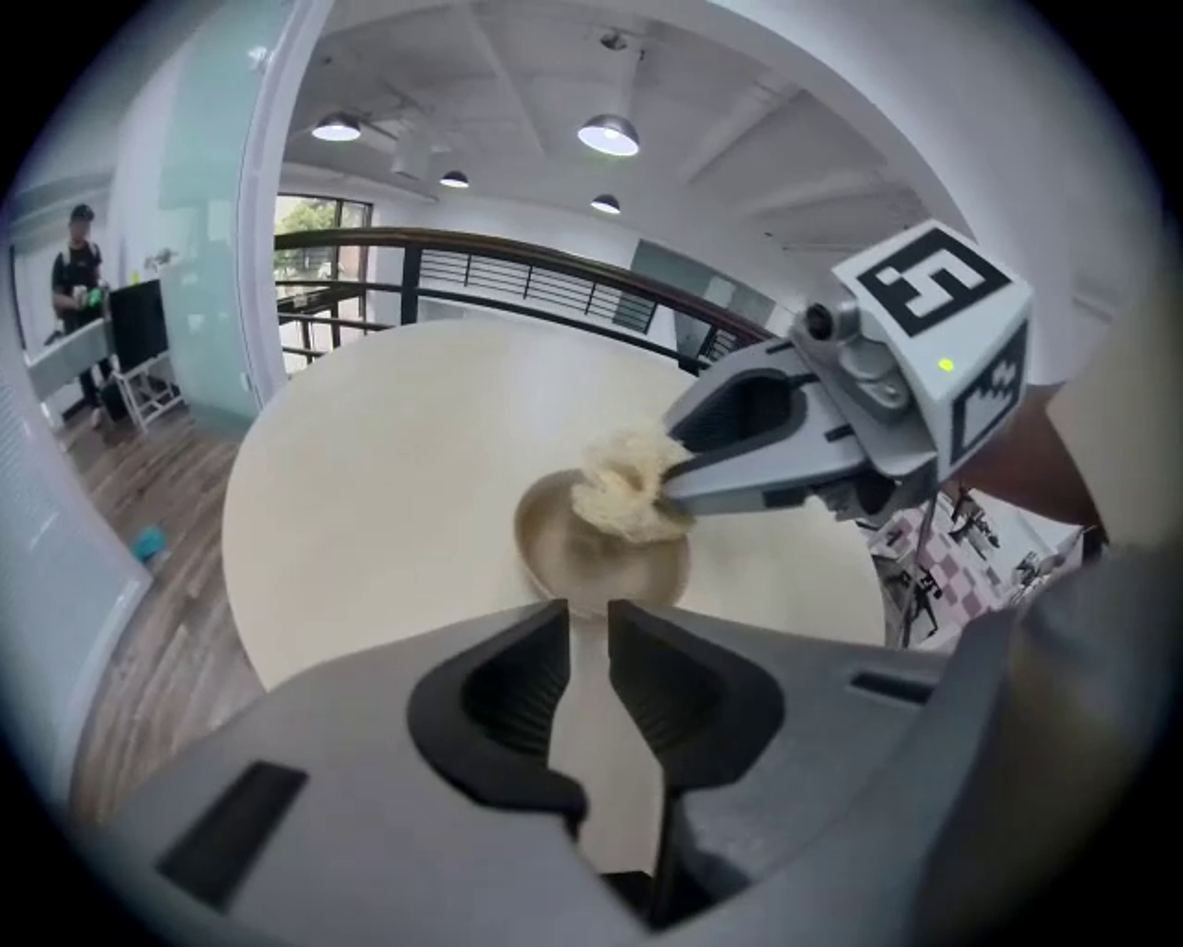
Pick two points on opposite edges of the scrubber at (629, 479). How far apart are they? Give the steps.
Real span ≈ 5.7 cm
Opposite edges: (628, 430), (632, 543)
Span in pixels = √((632 − 628)² + (543 − 430)²) = 113 px
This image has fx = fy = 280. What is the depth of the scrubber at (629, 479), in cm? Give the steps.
Depth = focal length × real span / span in pixels = 280 × 5.7 / 113 = 14.1 cm
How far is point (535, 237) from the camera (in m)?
5.036
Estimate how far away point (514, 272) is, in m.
5.526
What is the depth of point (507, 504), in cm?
23.1
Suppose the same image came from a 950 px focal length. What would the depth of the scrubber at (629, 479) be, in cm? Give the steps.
Depth = focal length × real span / span in pixels = 950 × 5.7 / 113 = 47.9 cm
